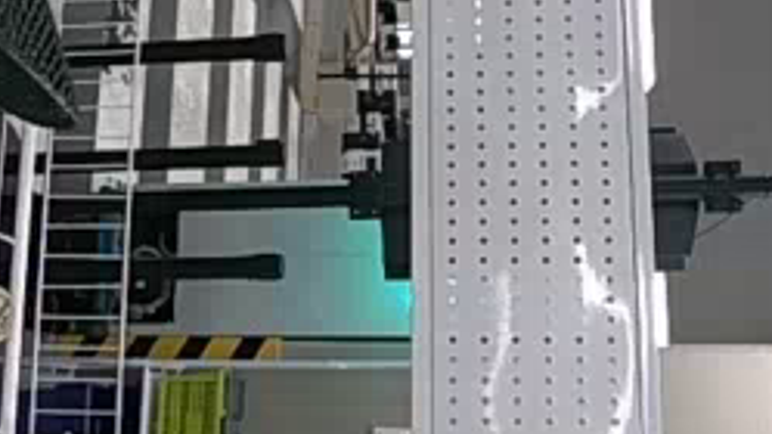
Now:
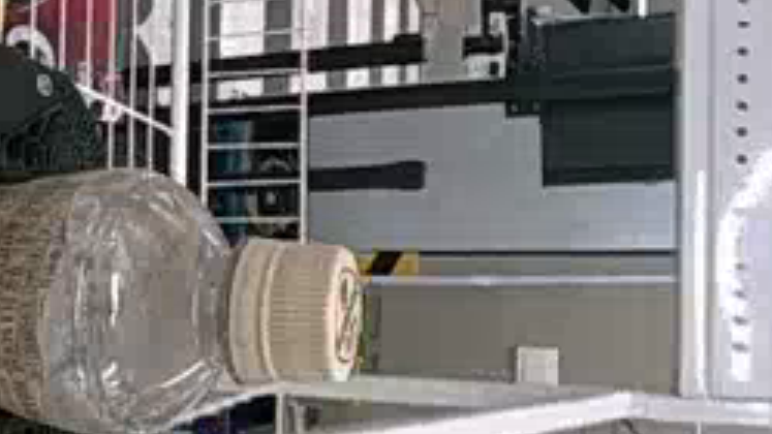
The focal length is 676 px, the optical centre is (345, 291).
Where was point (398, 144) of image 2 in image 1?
[256, 238]
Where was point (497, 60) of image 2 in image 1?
[374, 155]
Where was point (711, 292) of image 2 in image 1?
[433, 366]
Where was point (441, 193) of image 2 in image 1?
[298, 284]
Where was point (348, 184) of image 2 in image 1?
[212, 273]
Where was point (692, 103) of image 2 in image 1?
[417, 235]
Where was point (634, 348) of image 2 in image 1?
hidden
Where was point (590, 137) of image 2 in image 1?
hidden
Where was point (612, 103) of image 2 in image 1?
hidden
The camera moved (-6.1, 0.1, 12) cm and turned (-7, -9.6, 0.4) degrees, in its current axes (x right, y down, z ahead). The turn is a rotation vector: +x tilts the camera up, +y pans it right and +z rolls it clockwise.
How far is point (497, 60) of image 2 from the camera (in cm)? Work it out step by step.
Same point in image 1: (374, 155)
Lens distortion: small
Without the rotation = (374, 155) rotated by (7, 9.6, -0.4) degrees = (491, 62)
Parallax in x = 491 - 497 = -6 px, too small to triangulate
Depth by eye ≈ 836.1 cm
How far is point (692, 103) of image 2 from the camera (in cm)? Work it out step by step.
Same point in image 1: (417, 235)
Lens distortion: small
Without the rotation = (417, 235) rotated by (7, 9.6, -0.4) degrees = (537, 146)
Parallax in x = 537 - 692 = -155 px
Pixels from centre = 537 - 345 = 192 px
Depth = (focal length × move right - pixels from centre × move ahead) / parallax = (676 × (-6.1) - 192 × 12) / (-155) = (-4123.6 - 2304) / (-155) = -6427.6 / (-155) = 41.5 cm
